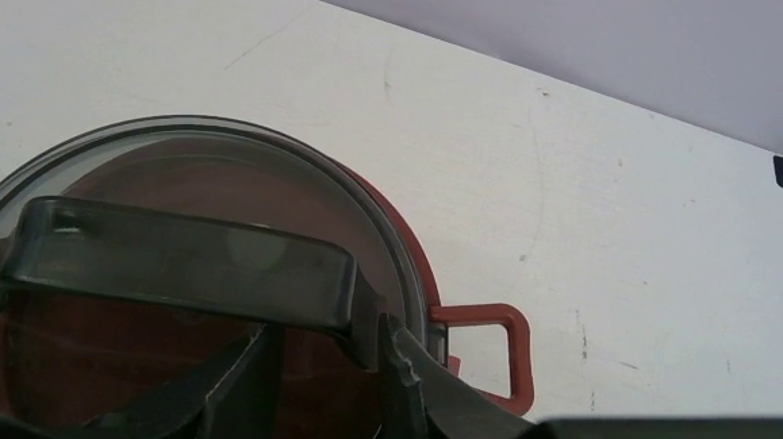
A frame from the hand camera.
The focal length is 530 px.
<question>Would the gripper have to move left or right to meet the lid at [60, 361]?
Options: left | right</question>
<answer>left</answer>
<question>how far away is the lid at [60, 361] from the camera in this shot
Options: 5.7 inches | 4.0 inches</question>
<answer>5.7 inches</answer>
